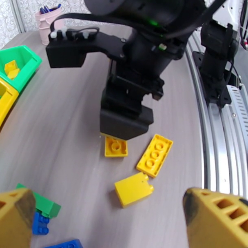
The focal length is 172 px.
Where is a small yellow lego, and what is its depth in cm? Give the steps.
Position in the image: (115, 146)
Edges: (105, 146), (127, 146)
Size in the image = 127 - 105 = 22 px
Actual size ≈ 3.3 cm
Depth = focal length * actual size / size in the image = 172 * 3.3 / 22 = 25.8 cm
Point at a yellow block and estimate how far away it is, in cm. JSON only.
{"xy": [133, 189], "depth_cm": 19.3}
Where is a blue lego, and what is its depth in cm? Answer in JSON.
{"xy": [39, 223], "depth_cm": 17.5}
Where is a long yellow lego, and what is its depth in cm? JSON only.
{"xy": [154, 155], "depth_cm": 24.3}
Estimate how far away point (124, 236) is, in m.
0.182
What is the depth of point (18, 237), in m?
0.063
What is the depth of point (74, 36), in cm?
16.6
